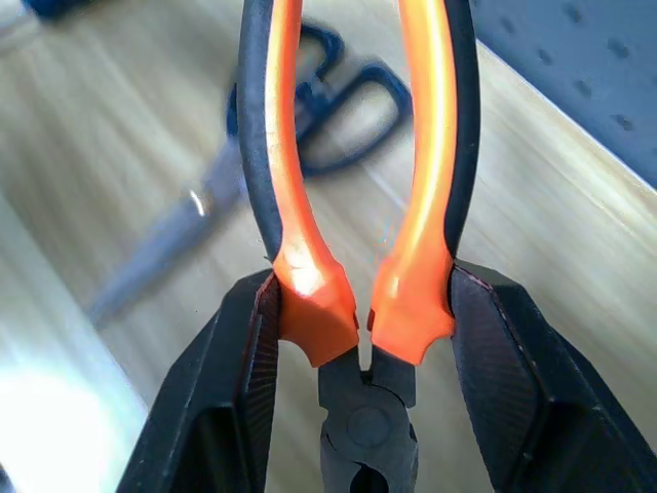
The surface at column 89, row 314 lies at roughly 0.17 meters from the camera.
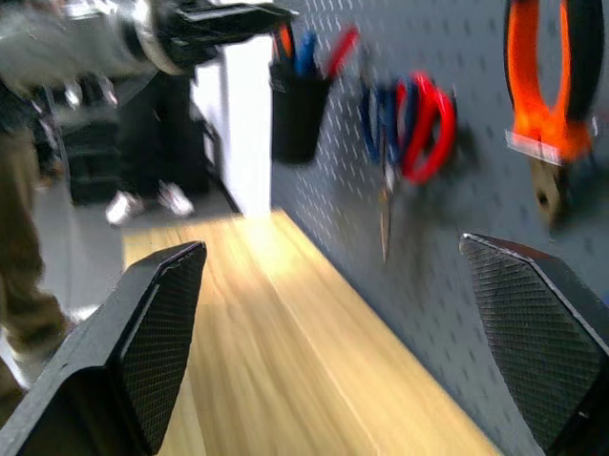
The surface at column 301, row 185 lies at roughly 0.67 meters from the camera.
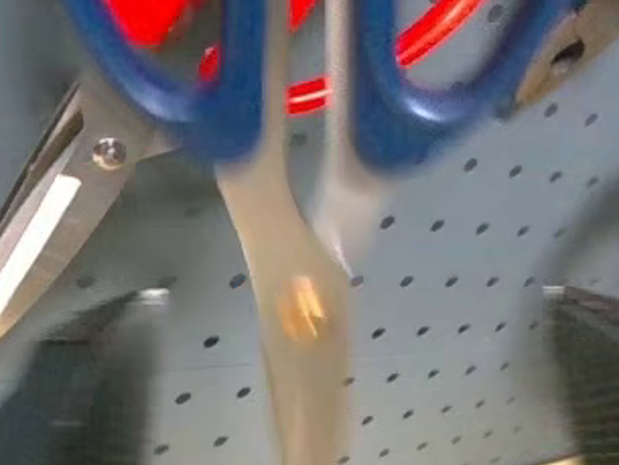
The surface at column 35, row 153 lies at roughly 0.17 meters from the camera.
